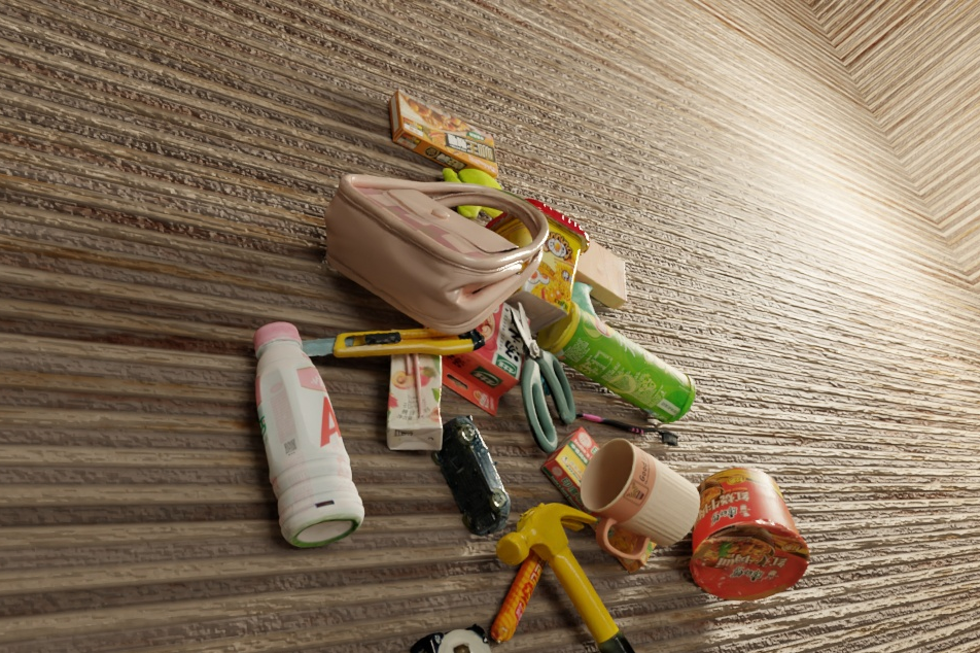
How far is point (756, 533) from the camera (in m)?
1.077
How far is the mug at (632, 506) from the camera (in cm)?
101.2
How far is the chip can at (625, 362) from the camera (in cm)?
118.3
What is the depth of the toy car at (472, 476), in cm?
92.3
